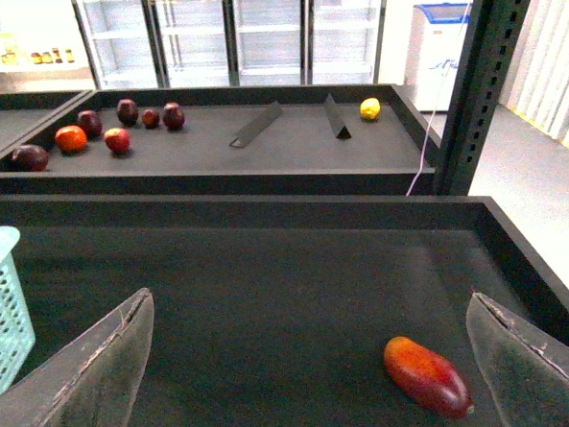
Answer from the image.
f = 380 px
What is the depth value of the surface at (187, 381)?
51.9 centimetres.

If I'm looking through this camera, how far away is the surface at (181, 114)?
129.9 centimetres.

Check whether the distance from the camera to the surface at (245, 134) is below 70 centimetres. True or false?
False.

